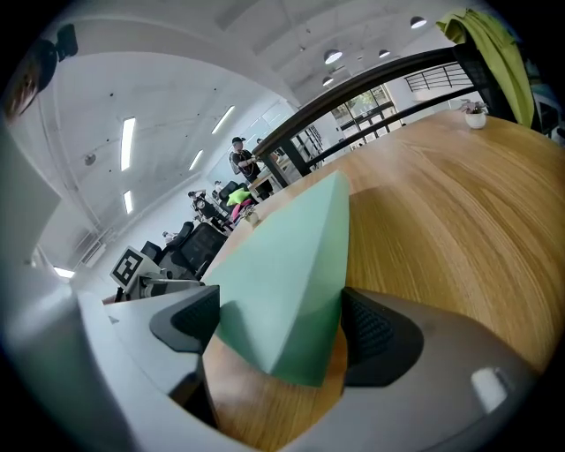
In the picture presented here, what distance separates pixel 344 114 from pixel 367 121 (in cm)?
111.3

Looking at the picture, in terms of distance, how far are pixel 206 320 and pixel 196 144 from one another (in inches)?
249.91

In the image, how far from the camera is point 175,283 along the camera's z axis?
0.127 m

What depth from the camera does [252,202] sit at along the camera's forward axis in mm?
1823

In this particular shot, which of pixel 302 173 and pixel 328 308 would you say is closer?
pixel 328 308

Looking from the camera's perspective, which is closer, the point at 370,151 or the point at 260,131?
the point at 370,151

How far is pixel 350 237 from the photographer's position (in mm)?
205

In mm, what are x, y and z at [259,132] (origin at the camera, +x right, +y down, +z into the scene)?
(-869, -3370, 4480)

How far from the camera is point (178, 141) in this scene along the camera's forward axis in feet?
11.501

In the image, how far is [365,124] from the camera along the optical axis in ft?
15.645

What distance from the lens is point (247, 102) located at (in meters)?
3.799

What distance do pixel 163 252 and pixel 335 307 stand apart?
44.42 inches

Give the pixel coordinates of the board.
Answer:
[291,274]

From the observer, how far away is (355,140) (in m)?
0.534

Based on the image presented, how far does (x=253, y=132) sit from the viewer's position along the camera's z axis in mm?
4504

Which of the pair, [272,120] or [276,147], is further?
[272,120]

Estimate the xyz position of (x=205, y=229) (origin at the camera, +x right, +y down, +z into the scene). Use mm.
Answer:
(-776, 82, 1242)

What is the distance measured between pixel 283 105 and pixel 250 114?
1.274 meters
